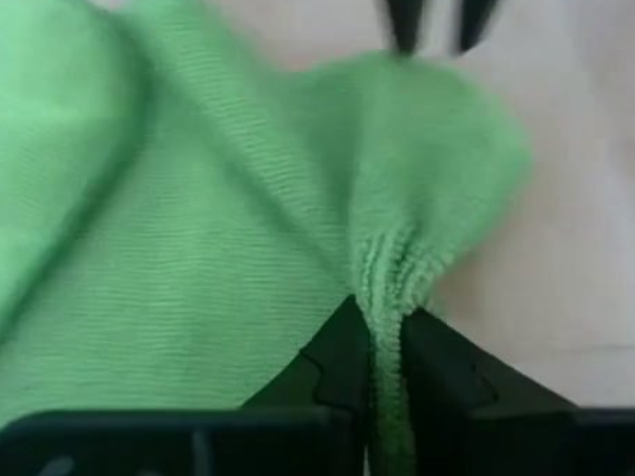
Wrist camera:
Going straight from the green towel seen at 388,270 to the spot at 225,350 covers 48 millimeters.
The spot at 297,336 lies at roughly 112 millimeters from the camera.
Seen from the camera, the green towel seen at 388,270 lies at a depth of 96 millimeters.
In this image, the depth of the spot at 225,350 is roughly 116 millimeters.
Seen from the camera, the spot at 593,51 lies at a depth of 137 millimeters.
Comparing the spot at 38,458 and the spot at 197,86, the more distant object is the spot at 197,86.
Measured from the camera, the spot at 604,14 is 143 millimeters away.
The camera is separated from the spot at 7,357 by 122 millimeters.
